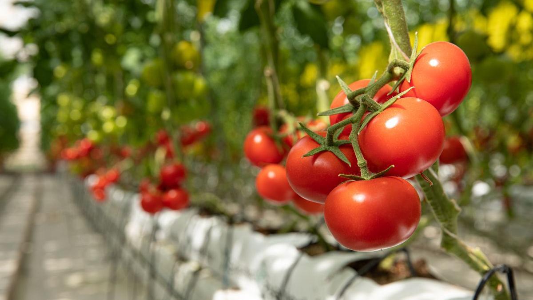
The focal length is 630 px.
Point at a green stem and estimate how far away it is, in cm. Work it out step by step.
Location: (356, 142)
Endpoints: (360, 104), (363, 178)
Span in the image = √((363 - 360)² + (178 - 104)²) = 74 px
True span ≈ 5.3 cm
Depth = focal length · true span / span in the image = 630 · 5.3 / 74 = 45.1 cm
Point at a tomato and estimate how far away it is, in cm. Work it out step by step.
Location: (372, 214)
Endpoints: (325, 220), (420, 206)
Span in the image = √((420 - 325)² + (220 - 206)²) = 96 px
True span ≈ 6.9 cm
Depth = focal length · true span / span in the image = 630 · 6.9 / 96 = 45.3 cm
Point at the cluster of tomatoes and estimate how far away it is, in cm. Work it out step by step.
Location: (380, 150)
Endpoints: (275, 200), (470, 78)
Span in the image = √((470 - 275)² + (200 - 78)²) = 230 px
True span ≈ 16.7 cm
Depth = focal length · true span / span in the image = 630 · 16.7 / 230 = 45.7 cm
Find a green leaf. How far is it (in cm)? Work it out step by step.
Location: (338, 110)
Endpoints: (318, 114), (352, 106)
Span in the image = √((352 - 318)² + (114 - 106)²) = 35 px
True span ≈ 2.6 cm
Depth = focal length · true span / span in the image = 630 · 2.6 / 35 = 46.8 cm
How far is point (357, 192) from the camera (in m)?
0.46
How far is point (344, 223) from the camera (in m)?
0.46
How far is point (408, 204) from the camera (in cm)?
45.5
